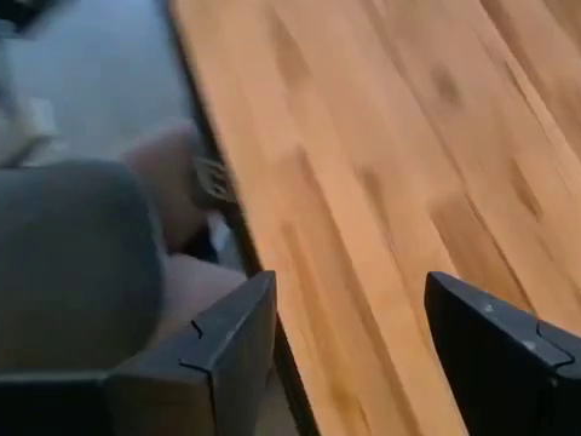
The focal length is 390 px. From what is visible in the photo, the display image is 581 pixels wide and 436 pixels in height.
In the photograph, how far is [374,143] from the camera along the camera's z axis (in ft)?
1.291

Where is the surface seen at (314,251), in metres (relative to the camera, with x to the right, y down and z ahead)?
(0.026, 0.035, 0.407)

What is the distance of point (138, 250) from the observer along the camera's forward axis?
2.295 ft

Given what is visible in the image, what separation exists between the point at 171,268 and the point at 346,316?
0.445m

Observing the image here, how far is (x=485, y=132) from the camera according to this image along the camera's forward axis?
347 mm

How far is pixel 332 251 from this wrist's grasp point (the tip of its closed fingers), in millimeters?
292

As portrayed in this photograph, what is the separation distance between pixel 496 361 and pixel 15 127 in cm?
260.2

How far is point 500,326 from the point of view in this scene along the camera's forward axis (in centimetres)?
6.9

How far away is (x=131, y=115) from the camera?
176.6cm

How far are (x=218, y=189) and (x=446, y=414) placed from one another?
1.013ft

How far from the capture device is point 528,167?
0.328 meters

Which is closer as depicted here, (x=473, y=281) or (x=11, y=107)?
(x=473, y=281)

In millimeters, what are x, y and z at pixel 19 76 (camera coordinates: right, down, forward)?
(-1444, -756, 2195)

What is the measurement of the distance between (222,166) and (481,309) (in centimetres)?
40.2

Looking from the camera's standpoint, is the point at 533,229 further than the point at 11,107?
No

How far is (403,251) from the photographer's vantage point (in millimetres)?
367

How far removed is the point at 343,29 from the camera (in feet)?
1.396

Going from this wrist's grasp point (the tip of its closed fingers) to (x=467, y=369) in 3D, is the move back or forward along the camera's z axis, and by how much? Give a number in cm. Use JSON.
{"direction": "back", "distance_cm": 2.9}

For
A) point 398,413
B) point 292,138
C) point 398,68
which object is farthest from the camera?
point 292,138

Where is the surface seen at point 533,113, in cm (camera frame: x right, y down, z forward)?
(21.7, -9.4, 33.2)

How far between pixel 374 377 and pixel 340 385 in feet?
0.116

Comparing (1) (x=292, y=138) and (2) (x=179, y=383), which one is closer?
(2) (x=179, y=383)

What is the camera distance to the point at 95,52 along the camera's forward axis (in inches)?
76.44

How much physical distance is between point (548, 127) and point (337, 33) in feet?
0.783

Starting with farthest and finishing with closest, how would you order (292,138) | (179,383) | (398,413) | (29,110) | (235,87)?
(29,110), (235,87), (292,138), (398,413), (179,383)

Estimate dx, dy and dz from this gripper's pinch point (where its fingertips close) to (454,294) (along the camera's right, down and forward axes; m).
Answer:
(0.018, -0.001, -0.023)

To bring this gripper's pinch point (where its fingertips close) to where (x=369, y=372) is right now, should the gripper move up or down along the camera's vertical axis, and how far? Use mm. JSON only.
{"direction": "down", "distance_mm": 128}
